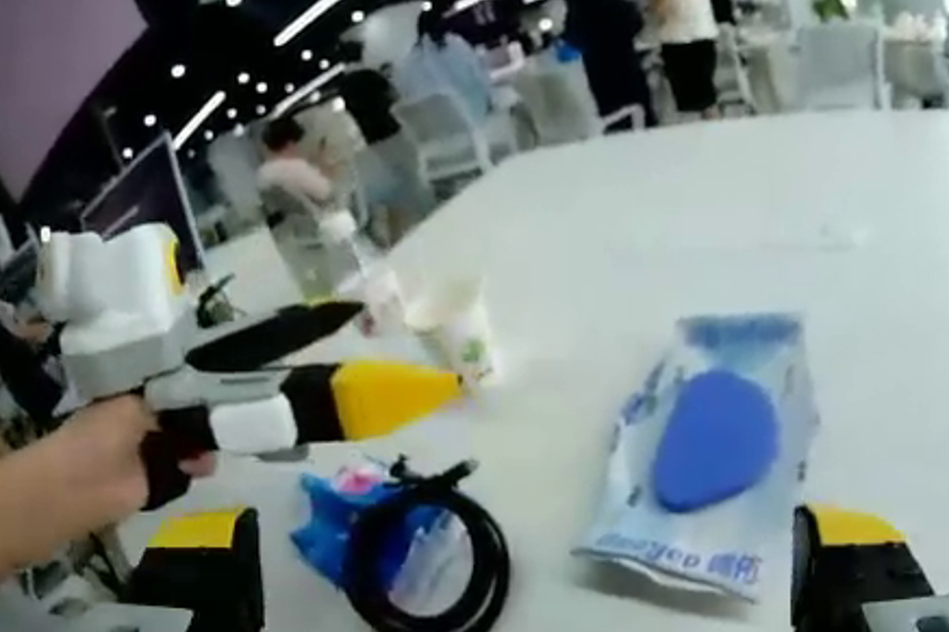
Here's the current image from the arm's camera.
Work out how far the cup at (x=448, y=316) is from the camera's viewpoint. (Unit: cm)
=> Approximately 38.8 cm.
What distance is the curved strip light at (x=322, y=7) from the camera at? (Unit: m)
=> Approximately 3.675 m.
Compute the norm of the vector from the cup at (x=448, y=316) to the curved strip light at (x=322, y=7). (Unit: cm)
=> Approximately 498.3 cm.
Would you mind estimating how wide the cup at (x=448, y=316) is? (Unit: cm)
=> Approximately 5.3 cm.
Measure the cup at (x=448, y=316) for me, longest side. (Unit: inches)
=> Approximately 3.4 in.
